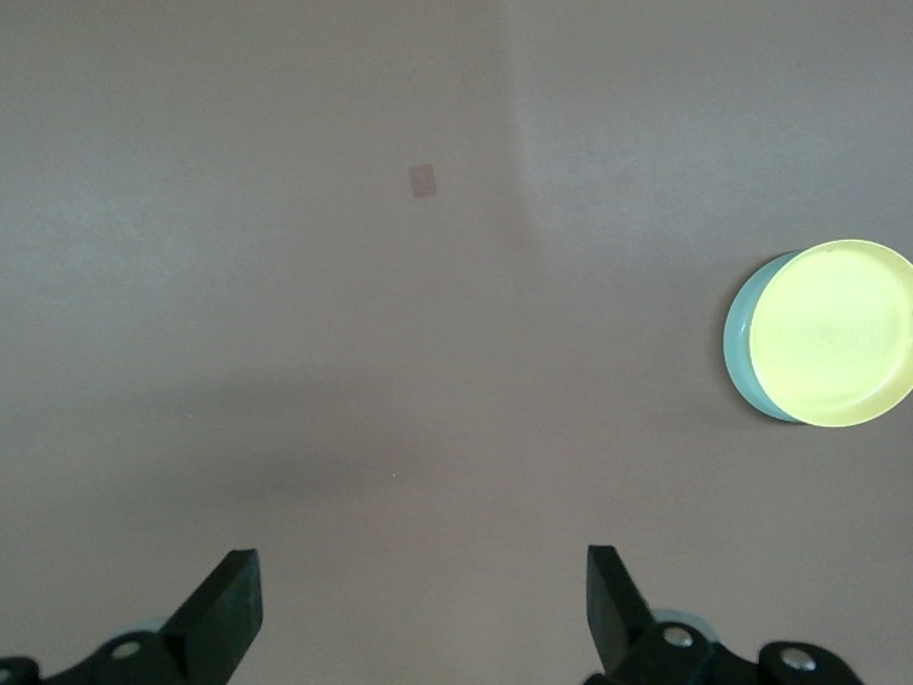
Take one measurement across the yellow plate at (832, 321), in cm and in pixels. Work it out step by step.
Actual size: about 18.4 cm
Opposite edges: (830, 243), (830, 425)
Apparent size = 425 - 243 = 182 px
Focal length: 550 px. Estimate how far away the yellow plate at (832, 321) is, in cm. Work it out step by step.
Distance from the camera = focal length * actual size / apparent size = 550 * 18.4 / 182 = 55.6 cm
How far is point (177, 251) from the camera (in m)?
0.55
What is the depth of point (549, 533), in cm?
59.8
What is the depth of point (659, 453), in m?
0.59
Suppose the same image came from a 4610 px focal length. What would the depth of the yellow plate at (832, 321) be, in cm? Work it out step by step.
Distance from the camera = focal length * actual size / apparent size = 4610 * 18.4 / 182 = 466.1 cm
